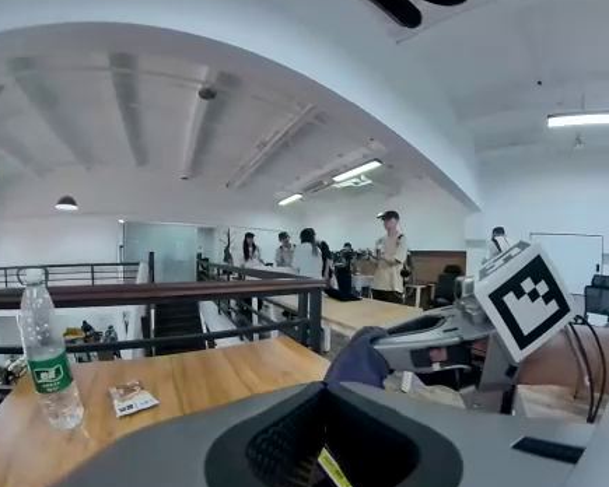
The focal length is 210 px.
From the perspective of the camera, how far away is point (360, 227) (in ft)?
17.194

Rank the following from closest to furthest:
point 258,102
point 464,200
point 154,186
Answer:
point 464,200
point 258,102
point 154,186

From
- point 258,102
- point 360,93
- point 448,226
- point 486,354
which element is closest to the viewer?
point 486,354

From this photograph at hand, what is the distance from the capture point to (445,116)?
2245 millimetres

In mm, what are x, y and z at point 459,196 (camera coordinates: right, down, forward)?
(2166, -738, 2582)

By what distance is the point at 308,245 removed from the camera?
280.1cm

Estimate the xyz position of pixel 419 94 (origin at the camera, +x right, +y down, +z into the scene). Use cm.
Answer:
(115.9, -161.9, 187.7)

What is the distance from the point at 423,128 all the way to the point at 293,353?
2.280 meters

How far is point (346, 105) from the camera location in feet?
4.237

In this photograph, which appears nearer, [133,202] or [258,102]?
[258,102]

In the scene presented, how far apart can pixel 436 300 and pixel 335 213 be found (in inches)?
136.57

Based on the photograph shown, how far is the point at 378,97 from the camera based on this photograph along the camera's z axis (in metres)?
1.455

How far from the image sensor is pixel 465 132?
2662 mm

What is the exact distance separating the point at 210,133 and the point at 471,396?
4817mm

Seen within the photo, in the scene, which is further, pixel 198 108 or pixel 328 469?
pixel 198 108

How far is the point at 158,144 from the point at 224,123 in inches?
68.88

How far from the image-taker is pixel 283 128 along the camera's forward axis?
3439 millimetres

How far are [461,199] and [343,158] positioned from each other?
7.903 ft

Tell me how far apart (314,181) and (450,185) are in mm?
3295

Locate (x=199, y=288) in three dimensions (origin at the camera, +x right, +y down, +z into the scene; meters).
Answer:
(-0.422, 0.172, 0.790)

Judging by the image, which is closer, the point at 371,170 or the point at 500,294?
the point at 500,294

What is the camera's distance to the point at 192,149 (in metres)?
4.079

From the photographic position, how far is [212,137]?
4.010 meters
